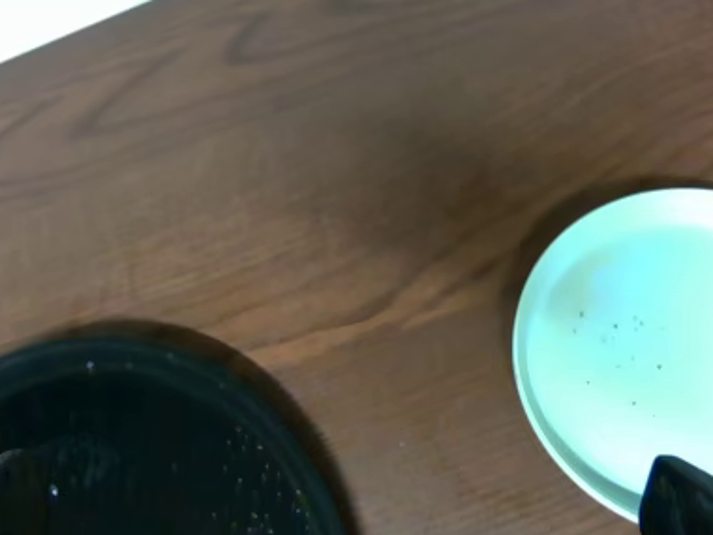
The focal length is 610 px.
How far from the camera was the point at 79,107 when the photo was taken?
1.626 ft

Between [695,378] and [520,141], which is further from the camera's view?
[520,141]

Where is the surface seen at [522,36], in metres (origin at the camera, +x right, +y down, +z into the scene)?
(0.120, -0.167, 0.449)

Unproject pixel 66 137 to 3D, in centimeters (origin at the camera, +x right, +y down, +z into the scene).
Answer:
(-23.5, -10.5, 48.6)

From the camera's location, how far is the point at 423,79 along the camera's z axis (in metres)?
0.450

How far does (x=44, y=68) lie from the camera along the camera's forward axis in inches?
20.40

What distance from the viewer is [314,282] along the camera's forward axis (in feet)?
1.329

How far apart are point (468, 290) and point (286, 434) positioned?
0.143m

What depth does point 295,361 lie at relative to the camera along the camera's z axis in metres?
0.387

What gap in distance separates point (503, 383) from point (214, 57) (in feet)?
1.108

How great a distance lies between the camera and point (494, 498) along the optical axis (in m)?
0.339

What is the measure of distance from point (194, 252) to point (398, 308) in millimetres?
152

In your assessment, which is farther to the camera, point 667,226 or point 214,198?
point 214,198

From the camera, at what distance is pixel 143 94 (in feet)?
1.605

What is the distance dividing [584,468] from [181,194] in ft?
1.061

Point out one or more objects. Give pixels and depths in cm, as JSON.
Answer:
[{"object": "plates", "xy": [712, 355], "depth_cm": 34.3}]

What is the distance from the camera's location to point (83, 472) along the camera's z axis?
1.233 feet
